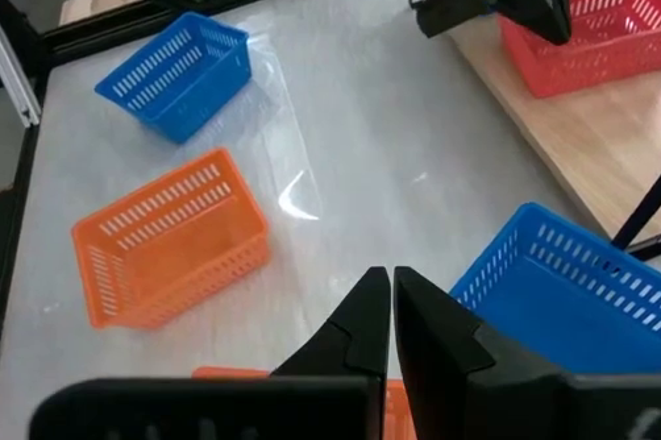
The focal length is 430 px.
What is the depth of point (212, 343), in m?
0.358
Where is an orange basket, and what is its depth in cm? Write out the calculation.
Position in the image: (174, 240)
Endpoints: (135, 191), (195, 303)
Size in pixels = sqrt((195 - 135)**2 + (303 - 191)**2) = 127 px
True size ~ 11.6 cm
Distance from the camera = focal length * true size / size in pixels = 430 * 11.6 / 127 = 39.3 cm
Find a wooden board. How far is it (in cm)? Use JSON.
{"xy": [605, 132], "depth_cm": 35.9}
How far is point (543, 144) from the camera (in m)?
0.363
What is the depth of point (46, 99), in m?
0.577
